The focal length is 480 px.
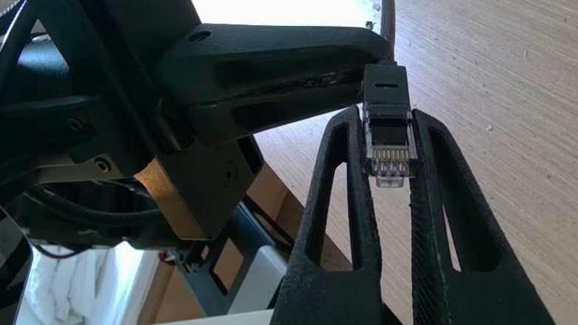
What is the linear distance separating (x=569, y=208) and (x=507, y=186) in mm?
43

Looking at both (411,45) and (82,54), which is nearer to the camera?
(82,54)

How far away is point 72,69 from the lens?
5.98 inches

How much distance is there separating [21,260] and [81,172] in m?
0.034

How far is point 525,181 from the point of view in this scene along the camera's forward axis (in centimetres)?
29.9

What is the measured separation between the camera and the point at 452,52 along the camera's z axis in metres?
0.348

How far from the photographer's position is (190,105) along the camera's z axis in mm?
158

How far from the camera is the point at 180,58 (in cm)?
14.9

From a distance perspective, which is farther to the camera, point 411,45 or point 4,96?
point 411,45

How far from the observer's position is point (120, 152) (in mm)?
158

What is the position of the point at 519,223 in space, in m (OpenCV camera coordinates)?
(0.151, 0.040, 0.301)

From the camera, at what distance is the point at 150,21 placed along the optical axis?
156 millimetres

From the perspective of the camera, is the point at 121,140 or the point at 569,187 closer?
the point at 121,140

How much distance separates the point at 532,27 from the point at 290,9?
29.3cm

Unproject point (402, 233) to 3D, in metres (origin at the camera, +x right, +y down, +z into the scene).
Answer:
(0.091, 0.056, 0.379)

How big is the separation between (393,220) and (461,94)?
0.377 feet

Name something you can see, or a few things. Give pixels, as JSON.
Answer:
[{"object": "clear-tipped plug", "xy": [388, 139]}]

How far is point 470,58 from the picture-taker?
1.099 ft
